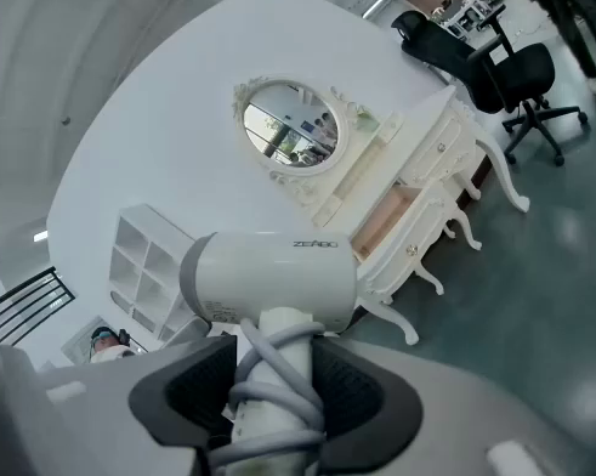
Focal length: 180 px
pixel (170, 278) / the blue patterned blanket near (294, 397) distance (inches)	Not in the image.
cream dressing table (x, y)	(420, 197)
white hair dryer (x, y)	(273, 281)
